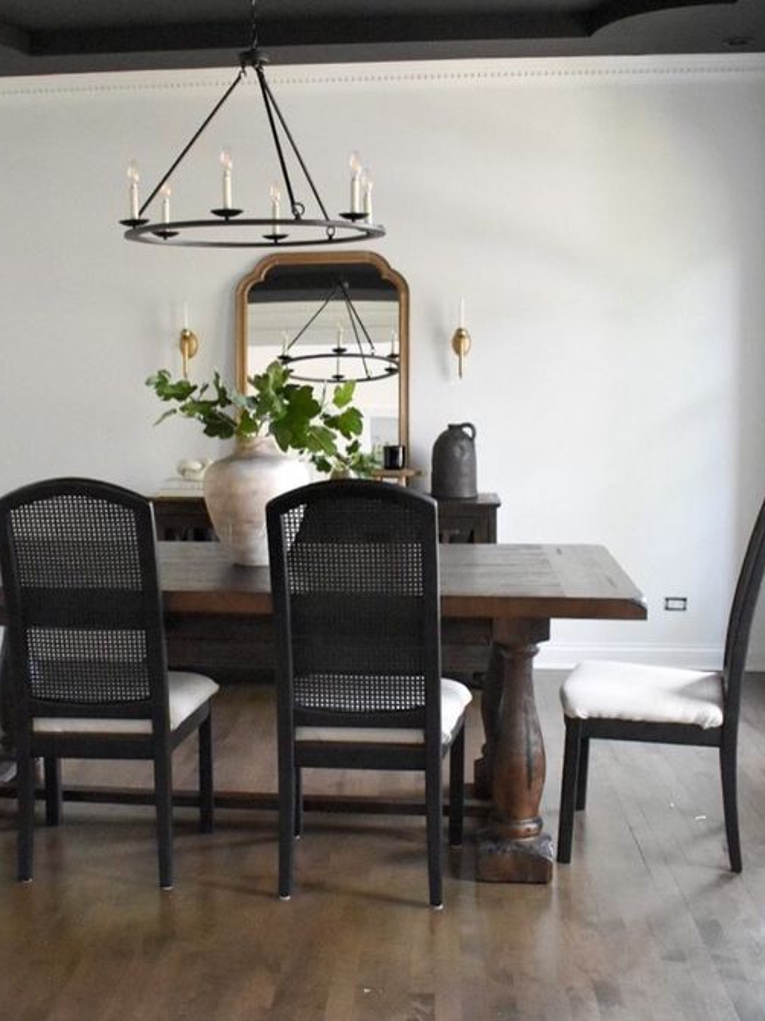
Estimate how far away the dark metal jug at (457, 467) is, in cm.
539.8
